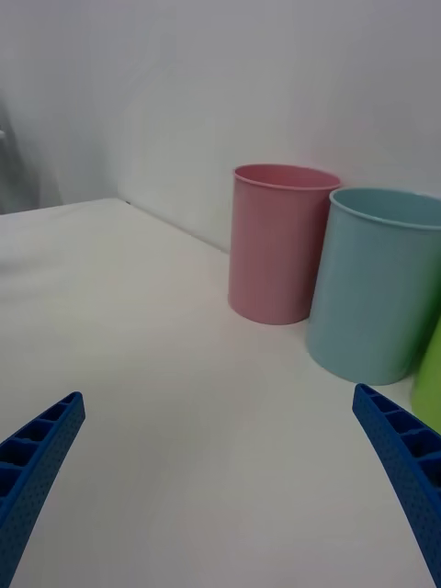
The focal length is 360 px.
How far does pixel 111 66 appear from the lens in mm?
925

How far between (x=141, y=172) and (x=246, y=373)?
2.318ft

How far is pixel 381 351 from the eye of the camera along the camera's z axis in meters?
0.45

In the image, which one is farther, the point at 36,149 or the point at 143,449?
the point at 36,149

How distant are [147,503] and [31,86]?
154.5cm

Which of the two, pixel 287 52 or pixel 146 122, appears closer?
pixel 287 52

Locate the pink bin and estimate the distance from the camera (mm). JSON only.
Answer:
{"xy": [275, 248], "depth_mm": 519}

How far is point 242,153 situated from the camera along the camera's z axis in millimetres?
699

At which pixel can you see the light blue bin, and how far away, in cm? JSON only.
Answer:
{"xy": [377, 284], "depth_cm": 40.7}

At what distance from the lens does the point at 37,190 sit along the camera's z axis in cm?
166.6

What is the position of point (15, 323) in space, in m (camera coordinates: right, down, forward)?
(-0.309, 0.042, 0.550)

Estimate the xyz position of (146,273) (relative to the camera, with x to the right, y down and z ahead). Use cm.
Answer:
(-13.9, -4.6, 71.7)

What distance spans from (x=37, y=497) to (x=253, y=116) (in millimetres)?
681

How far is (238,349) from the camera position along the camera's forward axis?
1.727ft

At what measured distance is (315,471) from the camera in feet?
1.19

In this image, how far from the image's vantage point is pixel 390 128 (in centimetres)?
49.0

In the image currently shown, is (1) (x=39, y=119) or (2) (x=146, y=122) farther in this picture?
(1) (x=39, y=119)

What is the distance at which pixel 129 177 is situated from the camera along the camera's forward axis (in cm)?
103.2

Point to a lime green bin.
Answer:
(430, 376)

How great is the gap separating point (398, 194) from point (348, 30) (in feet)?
0.77
